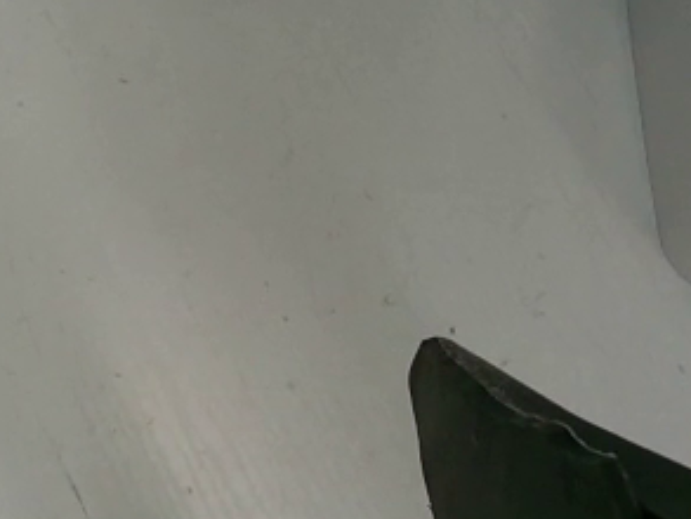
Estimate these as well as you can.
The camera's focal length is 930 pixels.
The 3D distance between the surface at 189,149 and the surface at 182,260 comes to 4.3 cm.
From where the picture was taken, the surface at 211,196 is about 33.3 cm away.
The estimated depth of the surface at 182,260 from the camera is 32.3 cm.
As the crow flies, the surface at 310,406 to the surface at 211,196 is 8.3 cm.
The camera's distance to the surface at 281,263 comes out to 33.3 cm.
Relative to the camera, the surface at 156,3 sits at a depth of 35.0 cm.
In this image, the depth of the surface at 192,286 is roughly 32.1 cm.
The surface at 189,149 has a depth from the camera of 33.6 cm.
